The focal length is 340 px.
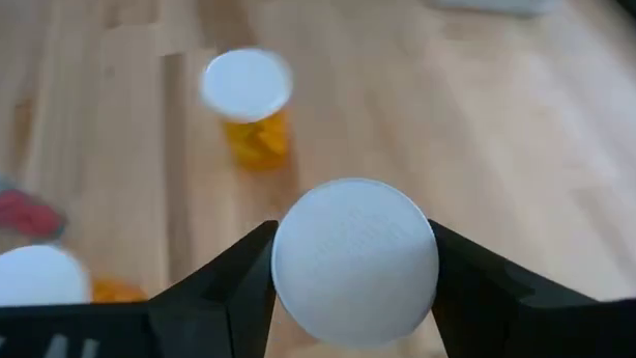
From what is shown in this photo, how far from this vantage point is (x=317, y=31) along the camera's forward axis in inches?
11.24

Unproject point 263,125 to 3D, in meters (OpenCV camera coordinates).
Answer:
(-0.029, -0.028, 0.178)

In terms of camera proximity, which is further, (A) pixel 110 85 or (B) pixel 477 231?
(A) pixel 110 85

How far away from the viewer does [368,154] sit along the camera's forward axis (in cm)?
23.4

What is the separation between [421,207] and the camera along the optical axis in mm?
218

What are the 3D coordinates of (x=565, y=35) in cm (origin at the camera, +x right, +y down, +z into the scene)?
(22.0, -12.7, 29.3)

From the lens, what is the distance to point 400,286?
0.279 ft

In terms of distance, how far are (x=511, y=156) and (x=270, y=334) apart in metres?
0.199

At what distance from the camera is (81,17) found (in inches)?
11.21

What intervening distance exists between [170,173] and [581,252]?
268 mm

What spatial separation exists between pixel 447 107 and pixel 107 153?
24.6cm

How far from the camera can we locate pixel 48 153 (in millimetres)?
227

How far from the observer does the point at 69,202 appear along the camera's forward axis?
21.2 centimetres

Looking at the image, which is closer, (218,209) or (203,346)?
(203,346)

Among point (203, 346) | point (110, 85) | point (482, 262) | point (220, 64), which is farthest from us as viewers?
point (110, 85)

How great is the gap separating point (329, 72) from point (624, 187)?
8.88 inches

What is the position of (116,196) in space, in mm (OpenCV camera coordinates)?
(-128, 11, 215)

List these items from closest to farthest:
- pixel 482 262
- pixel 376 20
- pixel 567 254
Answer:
1. pixel 482 262
2. pixel 567 254
3. pixel 376 20

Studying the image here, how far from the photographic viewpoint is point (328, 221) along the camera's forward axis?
0.300 ft

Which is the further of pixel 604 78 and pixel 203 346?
pixel 604 78

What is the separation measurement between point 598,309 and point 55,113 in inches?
12.05

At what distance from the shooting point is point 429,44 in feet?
0.929

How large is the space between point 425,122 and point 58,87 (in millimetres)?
275
